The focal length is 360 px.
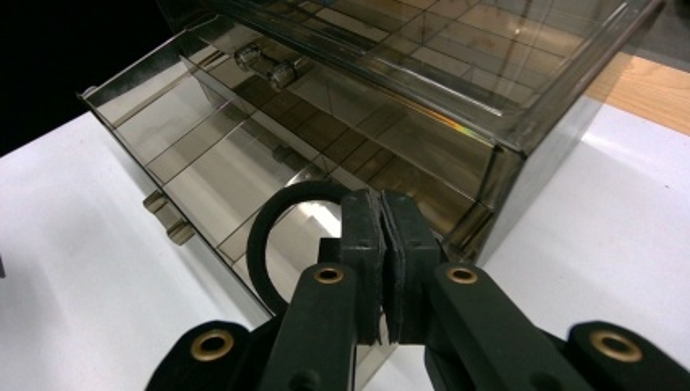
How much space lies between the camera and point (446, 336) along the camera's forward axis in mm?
67

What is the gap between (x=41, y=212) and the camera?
0.812ft

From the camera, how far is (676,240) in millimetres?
184

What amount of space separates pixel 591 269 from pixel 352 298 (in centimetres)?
17.2

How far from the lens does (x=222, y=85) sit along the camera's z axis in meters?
0.222

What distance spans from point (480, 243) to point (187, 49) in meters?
0.220

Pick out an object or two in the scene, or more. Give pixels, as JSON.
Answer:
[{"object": "black rubber ring", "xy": [280, 237]}]

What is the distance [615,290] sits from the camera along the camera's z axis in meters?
0.173

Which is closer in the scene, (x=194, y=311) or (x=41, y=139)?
(x=194, y=311)

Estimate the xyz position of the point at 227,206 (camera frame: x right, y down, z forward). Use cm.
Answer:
(-7.7, 0.7, 23.3)

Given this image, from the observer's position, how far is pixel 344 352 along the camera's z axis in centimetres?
5.2

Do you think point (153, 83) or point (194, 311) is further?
point (153, 83)

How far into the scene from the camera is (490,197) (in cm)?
11.5

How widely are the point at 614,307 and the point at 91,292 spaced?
11.03 inches

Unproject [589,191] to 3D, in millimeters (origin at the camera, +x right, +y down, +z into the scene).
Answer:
(144, -2, 207)

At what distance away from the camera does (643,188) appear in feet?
0.669

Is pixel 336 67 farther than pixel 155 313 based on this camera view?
No

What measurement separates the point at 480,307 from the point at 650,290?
0.168m
